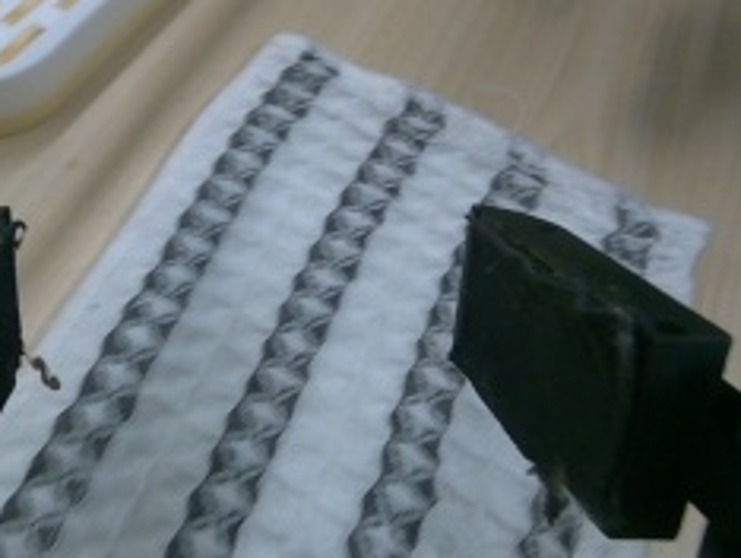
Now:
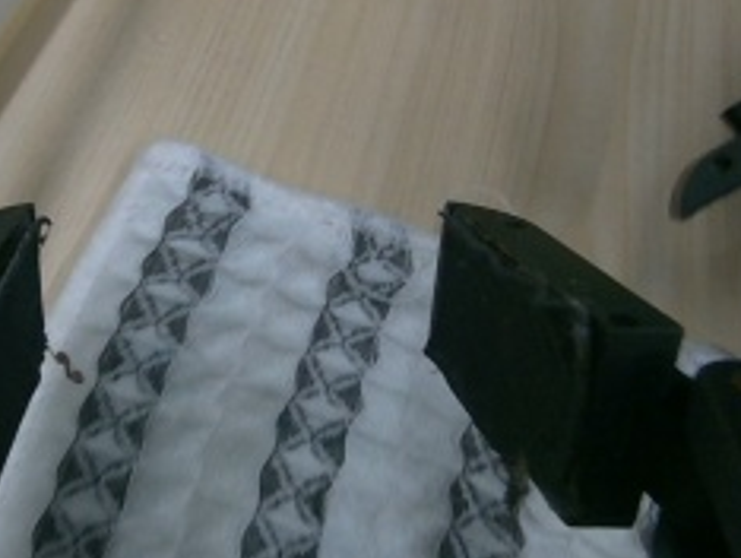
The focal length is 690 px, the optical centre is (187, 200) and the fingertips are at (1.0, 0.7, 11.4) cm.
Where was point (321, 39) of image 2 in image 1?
out of view
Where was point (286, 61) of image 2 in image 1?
[375, 7]
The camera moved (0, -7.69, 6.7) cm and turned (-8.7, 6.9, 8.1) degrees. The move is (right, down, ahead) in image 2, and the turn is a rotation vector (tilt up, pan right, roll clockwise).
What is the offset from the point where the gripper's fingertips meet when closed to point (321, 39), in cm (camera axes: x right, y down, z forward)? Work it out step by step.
Match in image 1: out of view, so can't triangulate
Depth by eye: about 17.7 cm
Right of the camera = (x - centre x) * depth / focal length = (321 - 187) * 17.7 / 690 = 3.4 cm
Down from the camera = (y - centre y) * depth / focal length = (39 - 200) * 17.7 / 690 = -4.1 cm
Offset = (right, down, depth) - fingertips = (3.4, -4.1, 17.7) - (1.0, 0.7, 11.4) = (2.4, -4.8, 6.3) cm
Is that point where the fingertips would close? no
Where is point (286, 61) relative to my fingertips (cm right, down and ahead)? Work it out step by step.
Match in image 1: (375, 7)
Lens distortion: small
With the camera's turn undone = (375, 7) rotated by (8.7, -6.9, -8.1) degrees = (259, -126)
Disparity in y = -126 - 61 = -187 px
Pixels from centre = -126 - 200 = -326 px
Depth = (focal length * move down - pixels from centre * move ahead) / disparity = (690 * (-7.69) - (-326) * 6.7) / (-187) = (-5306.1 - (-2184.2)) / (-187) = -3121.9 / (-187) = 16.7 cm
Right of the camera = (x - centre x) * depth / focal length = (286 - 187) * 16.7 / 690 = 2.4 cm
Down from the camera = (y - centre y) * depth / focal length = (61 - 200) * 16.7 / 690 = -3.4 cm
Offset = (right, down, depth) - fingertips = (2.4, -3.4, 16.7) - (1.0, 0.7, 11.4) = (1.4, -4.1, 5.3) cm
Is that point where the fingertips would close? no
